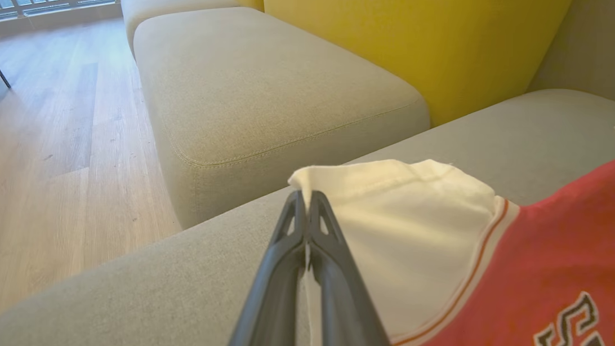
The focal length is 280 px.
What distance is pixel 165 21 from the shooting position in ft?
3.392

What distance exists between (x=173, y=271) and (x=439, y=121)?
64.6 cm

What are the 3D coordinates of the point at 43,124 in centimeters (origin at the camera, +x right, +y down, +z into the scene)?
(-118.0, -21.8, 117.4)

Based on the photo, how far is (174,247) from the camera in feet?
0.919

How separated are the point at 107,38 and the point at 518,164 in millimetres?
2858

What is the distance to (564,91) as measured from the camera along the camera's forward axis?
57.9 centimetres

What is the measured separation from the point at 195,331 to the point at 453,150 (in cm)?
37.1

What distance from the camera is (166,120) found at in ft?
1.741

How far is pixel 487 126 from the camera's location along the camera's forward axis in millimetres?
437

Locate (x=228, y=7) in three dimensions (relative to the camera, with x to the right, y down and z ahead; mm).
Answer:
(-378, -794, 1304)

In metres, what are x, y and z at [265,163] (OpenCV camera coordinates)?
(-0.070, -0.015, 0.457)

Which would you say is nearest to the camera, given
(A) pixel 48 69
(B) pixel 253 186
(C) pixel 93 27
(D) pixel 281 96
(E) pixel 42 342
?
(E) pixel 42 342

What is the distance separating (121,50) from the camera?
1920mm

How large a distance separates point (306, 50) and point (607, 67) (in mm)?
705

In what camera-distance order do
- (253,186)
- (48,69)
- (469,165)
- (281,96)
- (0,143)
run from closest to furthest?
(469,165) < (253,186) < (281,96) < (0,143) < (48,69)

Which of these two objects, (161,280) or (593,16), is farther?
(593,16)

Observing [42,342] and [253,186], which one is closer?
[42,342]

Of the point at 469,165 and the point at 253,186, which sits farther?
the point at 253,186

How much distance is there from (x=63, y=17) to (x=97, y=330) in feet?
11.803

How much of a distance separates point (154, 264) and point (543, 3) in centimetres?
80.6

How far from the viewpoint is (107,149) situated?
1.033 m

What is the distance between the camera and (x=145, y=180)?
0.900 meters

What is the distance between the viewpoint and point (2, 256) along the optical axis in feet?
2.242
